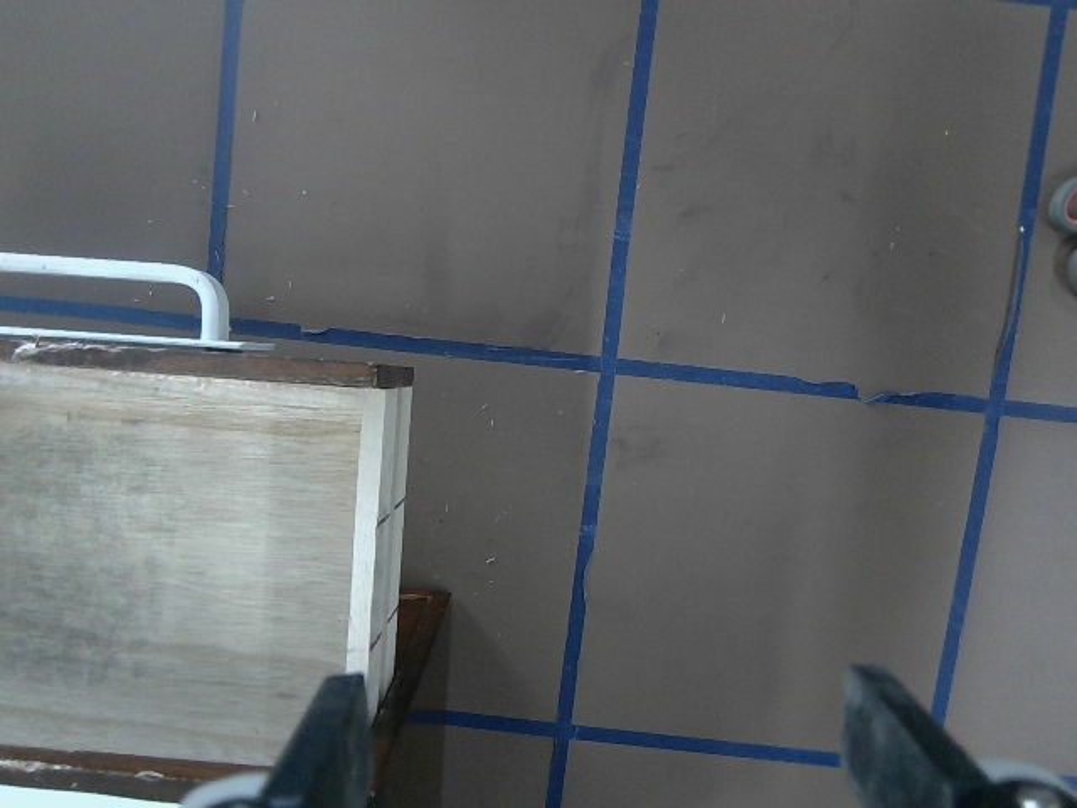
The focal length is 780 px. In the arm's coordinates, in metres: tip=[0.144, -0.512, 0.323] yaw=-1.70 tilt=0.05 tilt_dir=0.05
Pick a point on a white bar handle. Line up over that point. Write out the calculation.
White bar handle: at (12, 261)
Where the gripper would land: (571, 471)
Offset right in the picture: about -0.232 m
Offset up in the picture: about 0.115 m
Picture right, in the arm's axes = (cos(yaw), sin(yaw)) = (cos(-1.70), sin(-1.70)) = (-0.129, -0.992)
Picture up, in the arm's axes = (-sin(yaw), cos(yaw)) = (0.992, -0.129)
Move = offset right * picture right + offset up * picture up = -0.232 * (-0.129, -0.992) + 0.115 * (0.992, -0.129) = (0.144, 0.215) m
Goal = tip + move = (0.144, -0.512) + (0.144, 0.215) = (0.288, -0.297) m
Length of the move = sqrt(0.144^2 + 0.215^2) = 0.259 m
Lined up already (within 0.02 m)? 0.259 >= 0.02, so no
